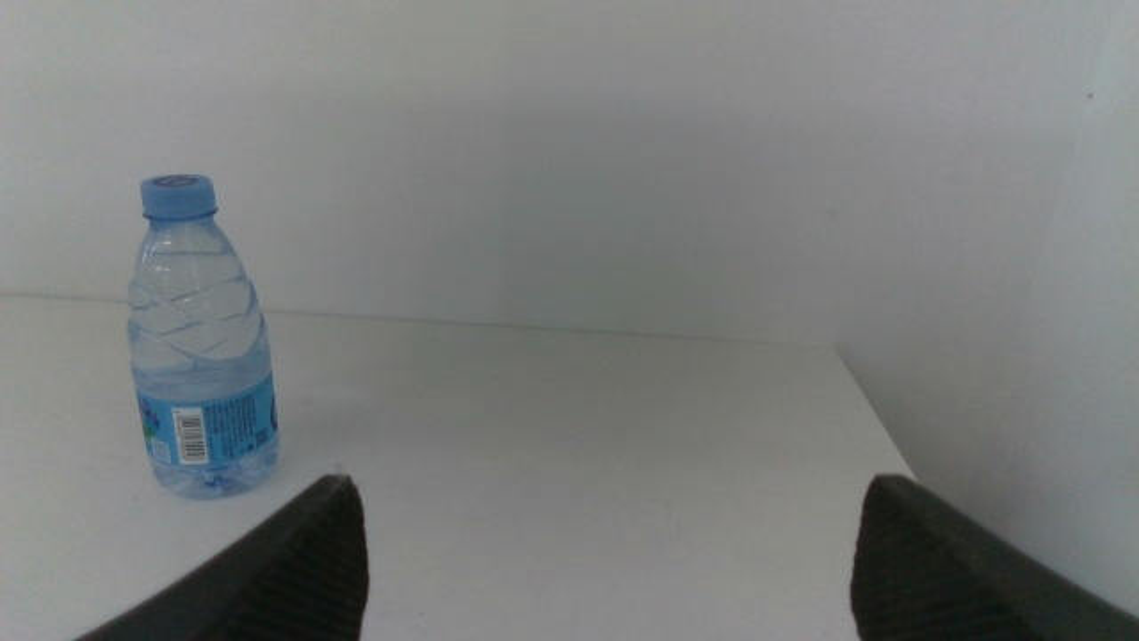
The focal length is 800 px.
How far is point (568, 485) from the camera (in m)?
0.460
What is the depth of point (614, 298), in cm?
64.6
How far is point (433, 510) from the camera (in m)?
0.431
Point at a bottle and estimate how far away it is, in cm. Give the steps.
Location: (196, 326)
Edge pixels: (180, 174), (216, 496)
Apparent size = sqrt((216 - 180)^2 + (496 - 174)^2) = 324 px
Physical size ≈ 16.7 cm
Depth = focal length * physical size / apparent size = 800 * 16.7 / 324 = 41.2 cm
